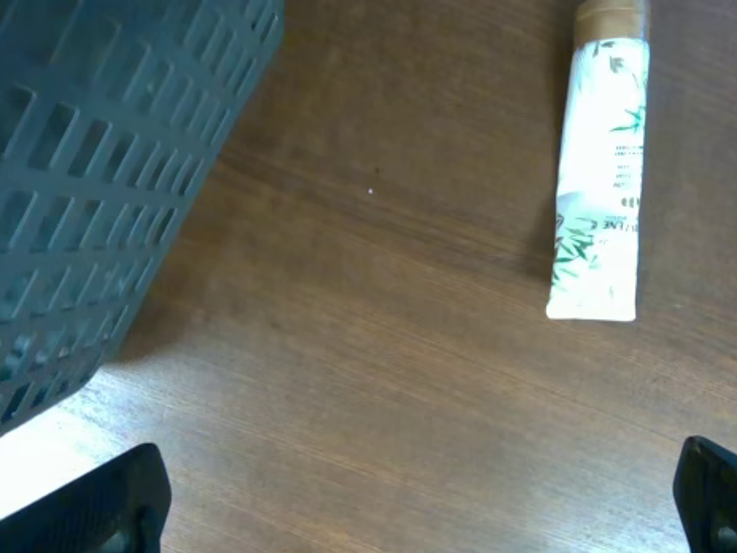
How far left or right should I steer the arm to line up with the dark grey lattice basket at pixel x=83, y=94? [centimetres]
13.3 centimetres left

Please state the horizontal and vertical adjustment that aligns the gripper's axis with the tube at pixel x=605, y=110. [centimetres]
11.5 centimetres right / 2.9 centimetres up

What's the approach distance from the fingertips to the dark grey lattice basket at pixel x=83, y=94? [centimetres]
14.1 centimetres

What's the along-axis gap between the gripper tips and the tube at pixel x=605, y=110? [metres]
0.275 metres

